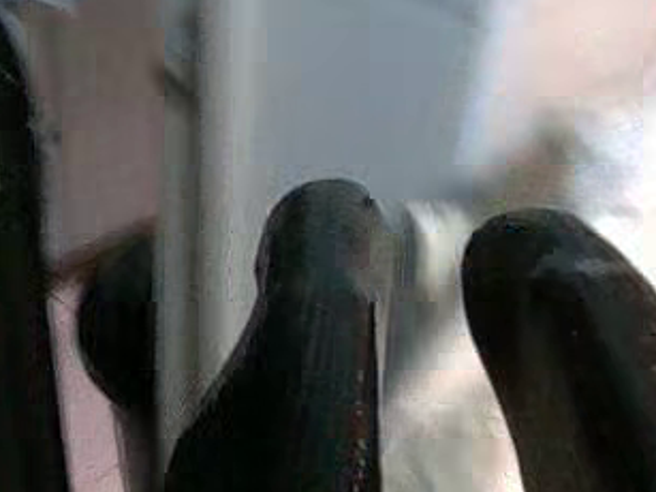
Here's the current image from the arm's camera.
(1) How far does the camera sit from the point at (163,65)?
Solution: 41.1 cm
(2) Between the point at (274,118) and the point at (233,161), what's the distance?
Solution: 3.1 cm
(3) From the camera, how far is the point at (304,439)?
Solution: 6.3 cm
